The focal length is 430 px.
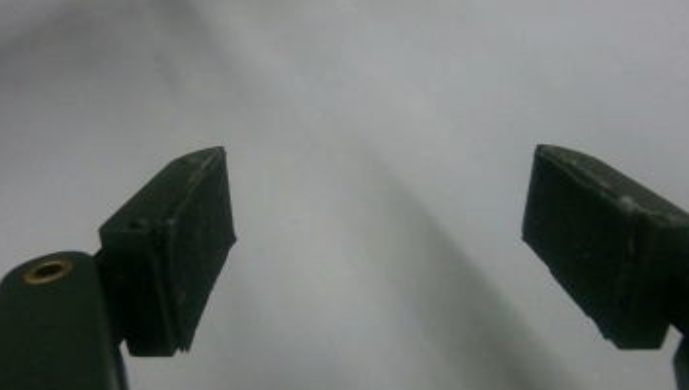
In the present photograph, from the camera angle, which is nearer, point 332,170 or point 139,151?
point 332,170

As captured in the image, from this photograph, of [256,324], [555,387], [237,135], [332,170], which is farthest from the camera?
[237,135]

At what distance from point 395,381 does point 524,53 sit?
0.143 meters

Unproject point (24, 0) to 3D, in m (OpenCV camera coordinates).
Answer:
(-0.228, -0.138, 0.299)

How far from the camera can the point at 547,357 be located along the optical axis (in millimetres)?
126

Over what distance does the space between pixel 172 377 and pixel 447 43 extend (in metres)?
0.178

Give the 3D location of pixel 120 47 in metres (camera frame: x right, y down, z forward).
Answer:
(-0.133, -0.087, 0.249)

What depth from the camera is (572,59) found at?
17.4cm

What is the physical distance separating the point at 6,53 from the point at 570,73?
33.1 cm

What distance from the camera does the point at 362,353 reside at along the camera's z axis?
0.139m

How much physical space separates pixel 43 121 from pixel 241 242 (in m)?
0.153

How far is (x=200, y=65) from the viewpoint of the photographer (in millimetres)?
226

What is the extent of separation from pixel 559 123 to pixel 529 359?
3.49 inches

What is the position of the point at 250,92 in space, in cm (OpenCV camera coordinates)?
(-4.6, -5.0, 20.7)

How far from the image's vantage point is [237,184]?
0.183 m

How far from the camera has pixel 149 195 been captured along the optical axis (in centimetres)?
7.3

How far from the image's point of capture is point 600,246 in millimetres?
77

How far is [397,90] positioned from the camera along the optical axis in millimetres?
187

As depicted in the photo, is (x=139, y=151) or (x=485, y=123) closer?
(x=485, y=123)

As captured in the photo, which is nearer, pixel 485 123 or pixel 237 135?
pixel 485 123

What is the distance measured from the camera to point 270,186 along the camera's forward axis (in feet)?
0.586

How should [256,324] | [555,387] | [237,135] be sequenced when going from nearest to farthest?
[555,387] → [256,324] → [237,135]

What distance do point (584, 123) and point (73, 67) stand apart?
27.3 centimetres
